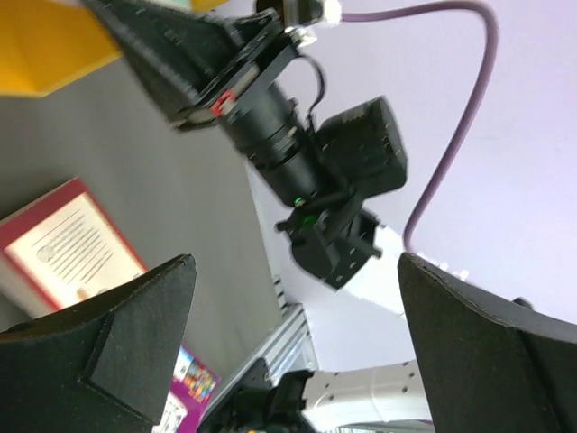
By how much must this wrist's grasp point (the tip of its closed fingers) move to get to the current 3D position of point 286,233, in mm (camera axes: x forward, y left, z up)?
(162, 7, 5)

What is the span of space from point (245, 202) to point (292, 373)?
330 millimetres

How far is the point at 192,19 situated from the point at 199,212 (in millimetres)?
375

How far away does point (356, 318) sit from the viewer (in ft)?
2.68

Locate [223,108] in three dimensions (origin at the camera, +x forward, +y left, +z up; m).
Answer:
(0.224, 0.045, 0.069)

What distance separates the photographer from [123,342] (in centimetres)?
8.9

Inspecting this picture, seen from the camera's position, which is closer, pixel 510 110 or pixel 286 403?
pixel 286 403

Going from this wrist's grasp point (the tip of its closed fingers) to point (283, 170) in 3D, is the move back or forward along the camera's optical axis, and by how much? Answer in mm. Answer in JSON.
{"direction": "forward", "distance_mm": 138}

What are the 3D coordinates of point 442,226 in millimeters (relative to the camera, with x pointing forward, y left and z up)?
(702, -298, -20)

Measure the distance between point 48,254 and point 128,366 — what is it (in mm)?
293

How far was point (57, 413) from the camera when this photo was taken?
0.07 metres

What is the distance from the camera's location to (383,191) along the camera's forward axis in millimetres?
296

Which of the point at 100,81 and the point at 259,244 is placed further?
the point at 259,244

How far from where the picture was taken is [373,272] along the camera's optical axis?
319mm

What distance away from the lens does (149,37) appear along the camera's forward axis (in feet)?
0.69

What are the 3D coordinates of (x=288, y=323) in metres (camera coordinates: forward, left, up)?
(0.781, 0.011, -0.236)

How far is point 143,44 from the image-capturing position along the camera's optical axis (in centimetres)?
20.9

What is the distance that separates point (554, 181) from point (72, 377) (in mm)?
748

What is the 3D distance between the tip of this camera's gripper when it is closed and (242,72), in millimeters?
147

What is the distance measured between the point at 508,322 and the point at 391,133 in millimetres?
210

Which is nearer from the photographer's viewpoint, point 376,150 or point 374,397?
point 376,150

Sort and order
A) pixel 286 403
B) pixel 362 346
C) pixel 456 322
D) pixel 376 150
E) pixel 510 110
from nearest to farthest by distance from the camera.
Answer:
pixel 456 322 < pixel 376 150 < pixel 286 403 < pixel 510 110 < pixel 362 346

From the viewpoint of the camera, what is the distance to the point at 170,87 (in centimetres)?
22.1

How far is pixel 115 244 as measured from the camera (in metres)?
0.40

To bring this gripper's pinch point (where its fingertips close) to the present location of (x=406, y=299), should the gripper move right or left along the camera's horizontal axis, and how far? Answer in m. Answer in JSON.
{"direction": "right", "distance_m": 0.043}

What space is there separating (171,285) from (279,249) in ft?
2.34

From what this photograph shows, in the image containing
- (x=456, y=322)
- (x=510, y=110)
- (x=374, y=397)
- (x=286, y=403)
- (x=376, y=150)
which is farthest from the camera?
(x=510, y=110)
